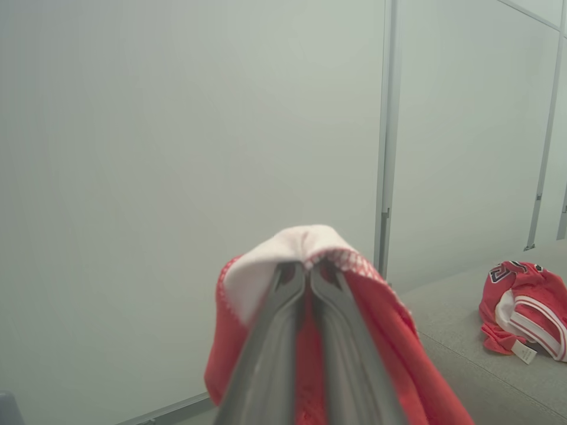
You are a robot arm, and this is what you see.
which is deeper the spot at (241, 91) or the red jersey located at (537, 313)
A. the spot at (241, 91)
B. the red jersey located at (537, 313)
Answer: A
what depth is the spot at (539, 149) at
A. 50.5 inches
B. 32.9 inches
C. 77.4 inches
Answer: A
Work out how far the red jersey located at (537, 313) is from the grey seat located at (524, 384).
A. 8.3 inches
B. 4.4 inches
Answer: B
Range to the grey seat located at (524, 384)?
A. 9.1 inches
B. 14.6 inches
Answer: B
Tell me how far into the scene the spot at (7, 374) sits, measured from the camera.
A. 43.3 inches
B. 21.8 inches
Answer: B
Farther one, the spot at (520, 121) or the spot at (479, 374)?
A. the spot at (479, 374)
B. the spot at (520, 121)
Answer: B
